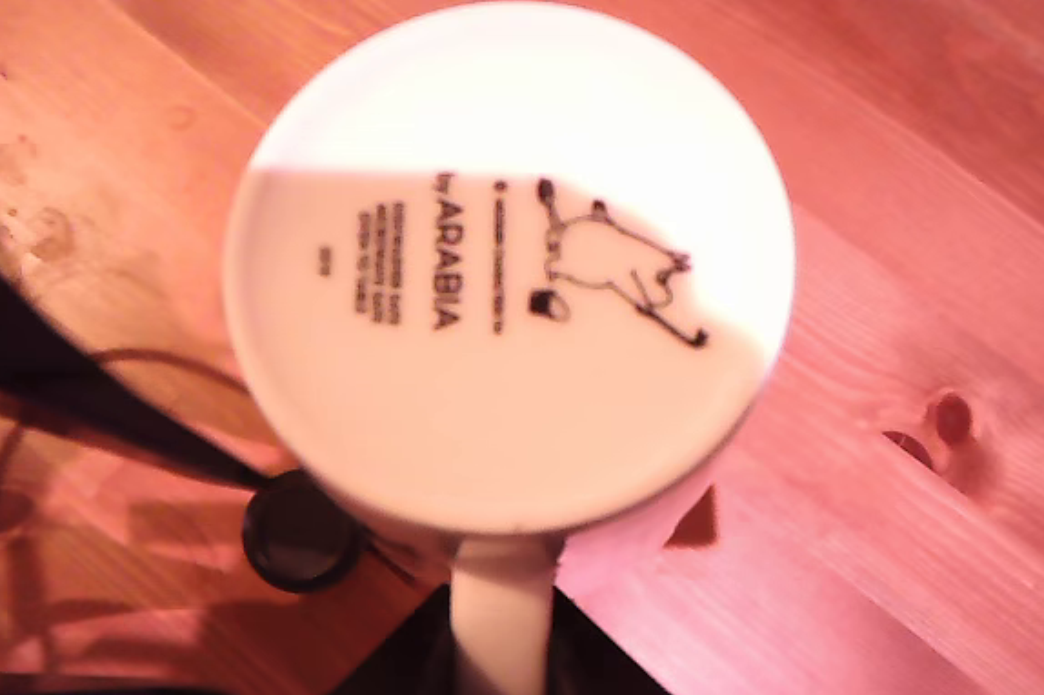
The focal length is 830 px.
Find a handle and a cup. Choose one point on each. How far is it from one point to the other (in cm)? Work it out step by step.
Handle: pixel (502, 575), depth ≈ 10.5 cm
Cup: pixel (511, 257), depth ≈ 9.2 cm
Gap across the image ≈ 3.8 cm
Depth gap = 10.5 - 9.2 = 1.3 cm
Total distance = sqrt(gap across the image^2 + depth gap^2) = sqrt(3.8^2 + 1.3^2) = 4.0 cm
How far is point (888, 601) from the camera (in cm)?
27.0
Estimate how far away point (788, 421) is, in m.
0.280
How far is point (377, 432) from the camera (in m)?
0.086
